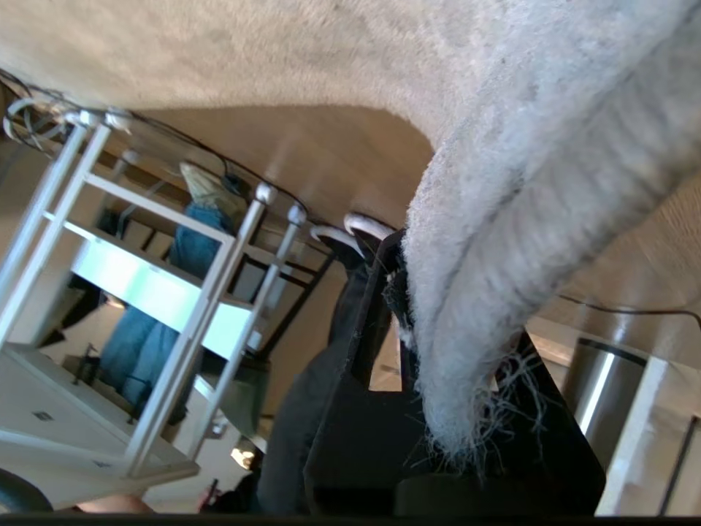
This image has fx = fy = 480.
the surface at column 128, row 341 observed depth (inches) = 57
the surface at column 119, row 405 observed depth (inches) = 55
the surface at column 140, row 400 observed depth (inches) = 53
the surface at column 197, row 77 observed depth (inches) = 23
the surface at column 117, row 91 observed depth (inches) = 33
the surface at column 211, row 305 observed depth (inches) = 44
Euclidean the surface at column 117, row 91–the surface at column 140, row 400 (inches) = 34
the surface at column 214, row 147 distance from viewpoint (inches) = 39
